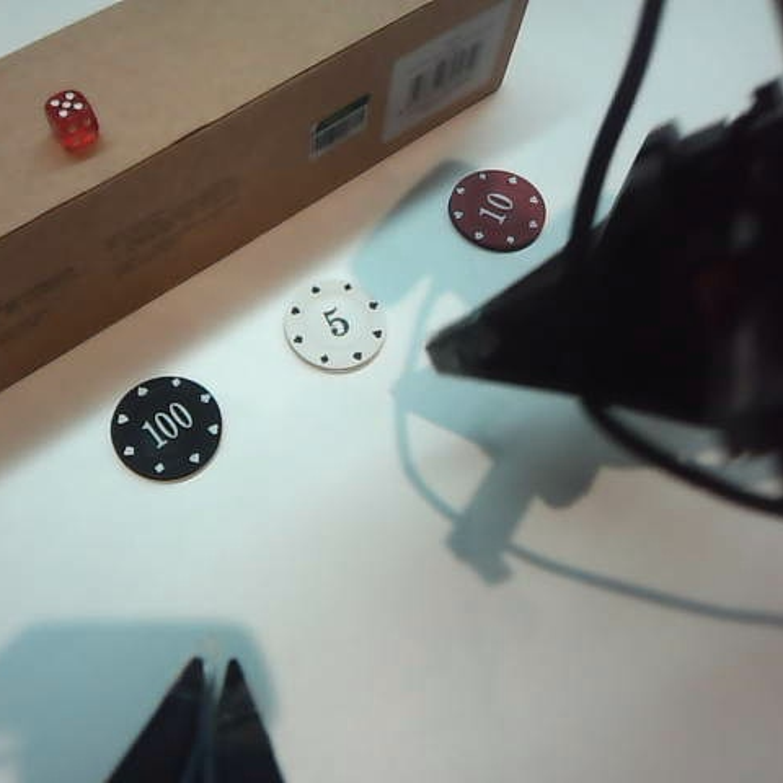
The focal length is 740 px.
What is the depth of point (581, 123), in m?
0.322
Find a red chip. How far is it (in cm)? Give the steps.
Pixel: (495, 209)
Edge pixels: (449, 211), (545, 211)
Size in the image = 545 - 449 = 96 px
True size ≈ 3.9 cm
Distance = focal length × true size / size in the image = 740 × 3.9 / 96 = 30.1 cm
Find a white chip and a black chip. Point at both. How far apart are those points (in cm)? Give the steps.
White chip: pixel (333, 325), depth ≈ 27.7 cm
Black chip: pixel (168, 428), depth ≈ 25.7 cm
Offset in the image plane ≈ 7.0 cm
Depth offset = 27.7 - 25.7 = 2.0 cm
Total distance = √(offset in the image plane² + depth offset²) = √(7.0² + 2.0²) = 7.3 cm
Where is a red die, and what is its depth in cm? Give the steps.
Pixel: (72, 119)
Edge pixels: (53, 130), (94, 115)
Size in the image = √((94 - 53)² + (130 - 115)²) = 44 px
True size ≈ 1.3 cm
Distance = focal length × true size / size in the image = 740 × 1.3 / 44 = 21.9 cm
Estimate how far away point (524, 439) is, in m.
0.259
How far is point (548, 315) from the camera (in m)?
0.193
